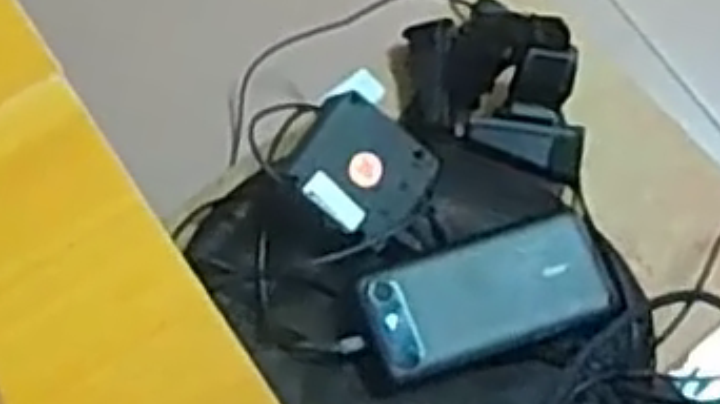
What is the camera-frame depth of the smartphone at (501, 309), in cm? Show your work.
Opposite edges: (368, 338), (601, 260)
True size parallel to the image plane ≈ 15.1 cm
Size in pixels = √((601 − 368)² + (338 − 260)²) = 246 px
Focal length ≈ 1290 px
Distance = focal length × true size / size in pixels = 1290 × 15.1 / 246 = 79.2 cm
